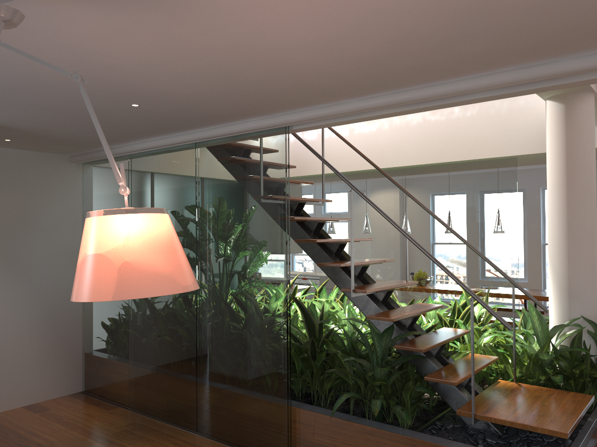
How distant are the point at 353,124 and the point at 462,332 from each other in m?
3.00

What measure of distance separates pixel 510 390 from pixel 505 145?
7.93ft

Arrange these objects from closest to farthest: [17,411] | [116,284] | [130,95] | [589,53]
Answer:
[116,284]
[589,53]
[130,95]
[17,411]

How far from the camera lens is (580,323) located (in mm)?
3725

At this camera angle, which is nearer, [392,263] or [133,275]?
[133,275]

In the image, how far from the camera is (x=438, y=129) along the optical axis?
5.26 meters

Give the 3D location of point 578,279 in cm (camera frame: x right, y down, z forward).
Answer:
(202, 41, 373)

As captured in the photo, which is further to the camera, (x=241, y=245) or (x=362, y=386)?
(x=241, y=245)

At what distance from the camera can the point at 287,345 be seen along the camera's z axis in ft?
11.4

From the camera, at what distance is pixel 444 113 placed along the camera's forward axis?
5.22 meters

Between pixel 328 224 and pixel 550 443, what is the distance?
3719 millimetres

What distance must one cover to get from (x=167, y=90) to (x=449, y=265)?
141 inches

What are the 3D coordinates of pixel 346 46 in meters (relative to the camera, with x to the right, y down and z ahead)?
(0.20, -0.75, 2.17)

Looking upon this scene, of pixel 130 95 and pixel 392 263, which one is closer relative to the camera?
pixel 130 95

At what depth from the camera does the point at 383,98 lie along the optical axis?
2.90 m

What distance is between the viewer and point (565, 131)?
3782 mm

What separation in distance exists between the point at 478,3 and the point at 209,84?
144 centimetres

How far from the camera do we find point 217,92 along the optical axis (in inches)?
113

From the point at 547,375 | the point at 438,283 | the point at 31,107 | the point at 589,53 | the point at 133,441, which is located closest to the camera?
the point at 589,53

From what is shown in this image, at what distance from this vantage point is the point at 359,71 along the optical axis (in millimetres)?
2520

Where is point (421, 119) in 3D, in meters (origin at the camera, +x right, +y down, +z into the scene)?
(1.28, -1.09, 5.38)

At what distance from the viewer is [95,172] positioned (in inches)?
198

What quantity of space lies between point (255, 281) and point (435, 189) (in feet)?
8.57
